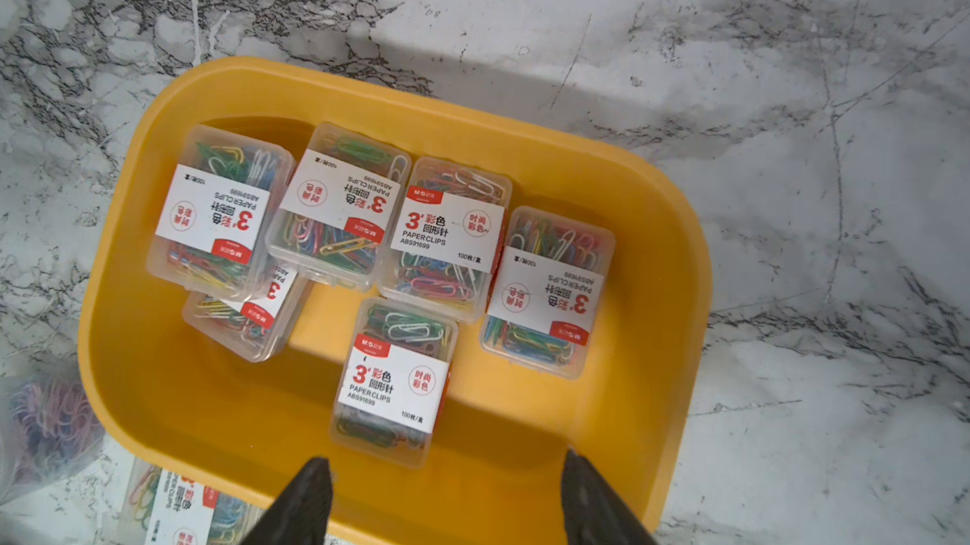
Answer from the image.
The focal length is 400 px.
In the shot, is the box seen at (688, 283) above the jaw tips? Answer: yes
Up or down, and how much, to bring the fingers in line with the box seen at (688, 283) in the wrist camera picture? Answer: 0.4 inches up
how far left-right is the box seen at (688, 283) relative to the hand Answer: 3.7 inches right
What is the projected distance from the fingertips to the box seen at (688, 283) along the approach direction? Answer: 2.9 inches
